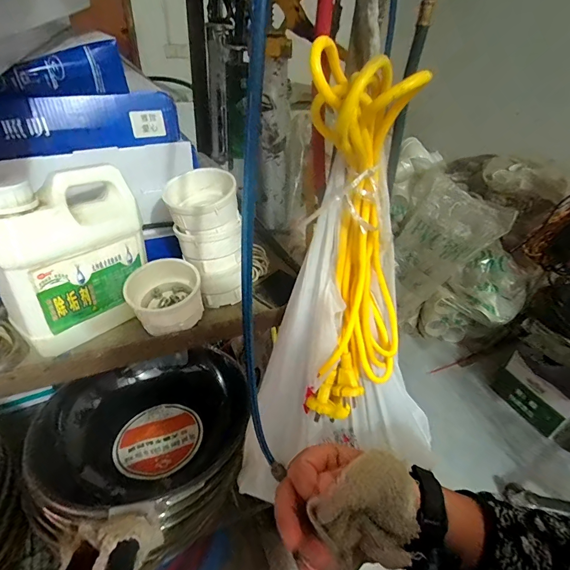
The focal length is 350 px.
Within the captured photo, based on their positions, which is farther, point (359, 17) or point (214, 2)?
point (214, 2)

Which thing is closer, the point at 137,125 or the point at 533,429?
the point at 137,125

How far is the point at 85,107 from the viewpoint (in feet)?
1.354

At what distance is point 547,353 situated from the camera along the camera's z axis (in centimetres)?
145.2

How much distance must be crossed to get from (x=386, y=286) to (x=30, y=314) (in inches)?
14.69

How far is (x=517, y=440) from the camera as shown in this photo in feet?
5.174

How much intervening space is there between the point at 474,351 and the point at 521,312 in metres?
0.357

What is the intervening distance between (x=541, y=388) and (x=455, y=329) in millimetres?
508

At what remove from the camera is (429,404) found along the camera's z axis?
1763 millimetres

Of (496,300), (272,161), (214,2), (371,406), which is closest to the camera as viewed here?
(371,406)

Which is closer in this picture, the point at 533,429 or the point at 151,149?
the point at 151,149

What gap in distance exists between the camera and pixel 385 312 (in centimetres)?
43.1

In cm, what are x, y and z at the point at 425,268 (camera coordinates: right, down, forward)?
(73.5, -8.7, 184.8)

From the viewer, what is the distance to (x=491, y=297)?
67.35 inches

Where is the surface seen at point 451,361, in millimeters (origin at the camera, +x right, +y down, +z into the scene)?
(949, 433, 2008)

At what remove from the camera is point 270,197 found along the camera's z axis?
0.594 m

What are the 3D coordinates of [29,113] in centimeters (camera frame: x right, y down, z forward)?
(-28.3, -18.9, 38.9)

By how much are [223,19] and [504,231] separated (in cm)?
149.1

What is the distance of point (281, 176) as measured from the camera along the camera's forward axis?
59.3 centimetres

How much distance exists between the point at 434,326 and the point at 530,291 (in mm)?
508

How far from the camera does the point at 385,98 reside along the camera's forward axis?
22.8cm

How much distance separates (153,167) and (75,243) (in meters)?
0.181

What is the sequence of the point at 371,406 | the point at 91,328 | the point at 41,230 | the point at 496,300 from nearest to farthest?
the point at 41,230, the point at 91,328, the point at 371,406, the point at 496,300
